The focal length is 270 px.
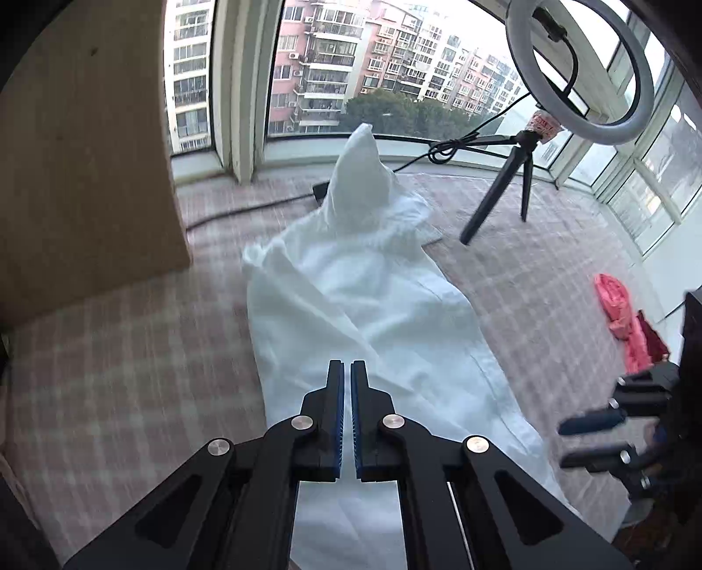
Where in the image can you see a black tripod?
(503, 188)

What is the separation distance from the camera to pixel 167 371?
0.216 m

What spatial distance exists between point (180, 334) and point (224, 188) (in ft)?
0.732

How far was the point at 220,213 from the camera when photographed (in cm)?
32.0

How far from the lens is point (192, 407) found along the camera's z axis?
0.677 feet

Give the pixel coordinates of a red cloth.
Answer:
[622,315]

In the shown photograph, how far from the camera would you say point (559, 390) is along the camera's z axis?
0.978 ft

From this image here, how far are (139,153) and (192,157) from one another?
0.770ft

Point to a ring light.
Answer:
(579,65)

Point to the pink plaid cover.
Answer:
(110, 351)

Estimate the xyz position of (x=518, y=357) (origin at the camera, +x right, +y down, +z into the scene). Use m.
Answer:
(0.234, 0.081, 0.309)

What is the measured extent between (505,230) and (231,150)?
1.618 feet

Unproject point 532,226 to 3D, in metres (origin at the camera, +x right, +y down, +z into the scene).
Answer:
(0.428, -0.166, 0.501)

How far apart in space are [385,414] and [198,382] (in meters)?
0.207

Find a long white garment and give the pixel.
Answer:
[352, 298]

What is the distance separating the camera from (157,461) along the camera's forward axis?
0.559ft

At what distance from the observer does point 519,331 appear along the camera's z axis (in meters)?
0.333

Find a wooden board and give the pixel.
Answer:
[87,153]

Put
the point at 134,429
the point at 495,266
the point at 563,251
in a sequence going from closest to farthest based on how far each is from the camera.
the point at 134,429, the point at 495,266, the point at 563,251

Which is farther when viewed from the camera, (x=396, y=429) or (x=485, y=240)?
(x=485, y=240)

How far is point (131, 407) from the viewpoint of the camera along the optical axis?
18.6cm

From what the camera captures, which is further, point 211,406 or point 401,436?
point 211,406

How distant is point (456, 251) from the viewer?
0.378 metres
